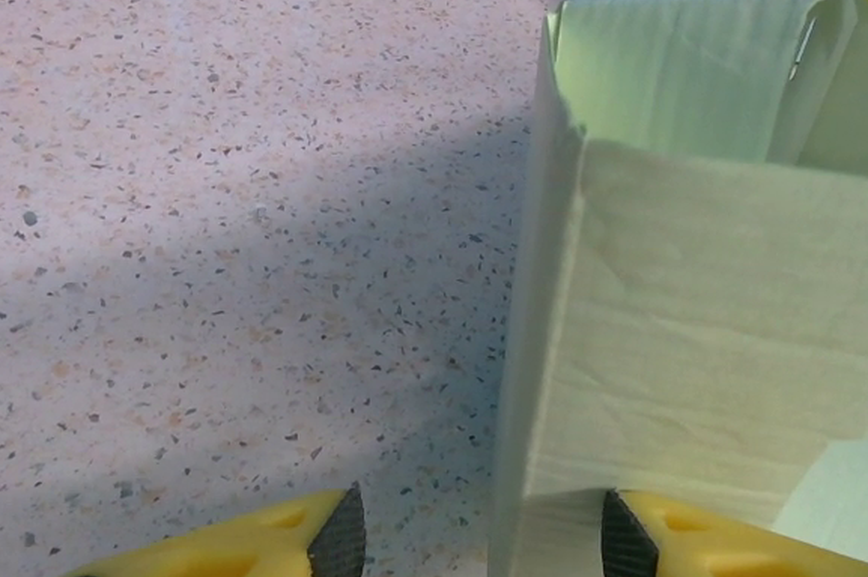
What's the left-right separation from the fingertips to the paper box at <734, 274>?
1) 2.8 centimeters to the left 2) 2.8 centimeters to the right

2

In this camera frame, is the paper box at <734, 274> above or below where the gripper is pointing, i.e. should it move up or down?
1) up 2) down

1

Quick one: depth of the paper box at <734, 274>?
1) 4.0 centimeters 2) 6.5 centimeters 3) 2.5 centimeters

2

